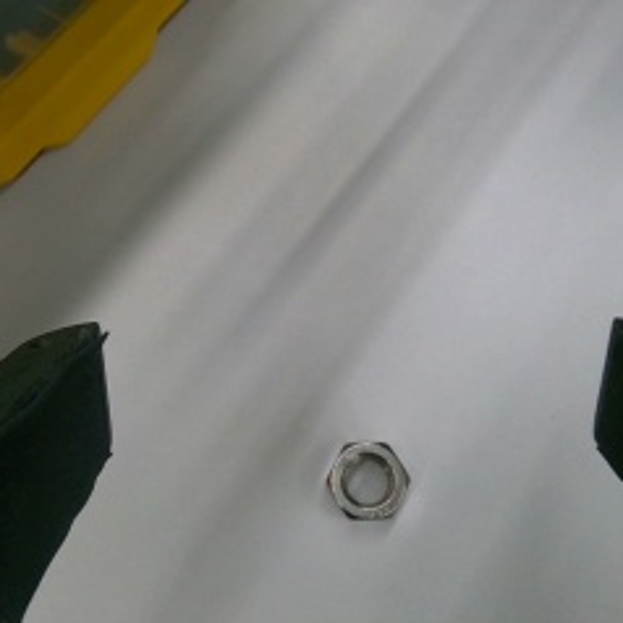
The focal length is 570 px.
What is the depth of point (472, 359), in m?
0.178
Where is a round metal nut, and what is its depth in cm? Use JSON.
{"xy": [359, 451], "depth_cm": 16.4}
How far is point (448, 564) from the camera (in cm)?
15.9
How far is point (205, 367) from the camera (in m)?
0.181
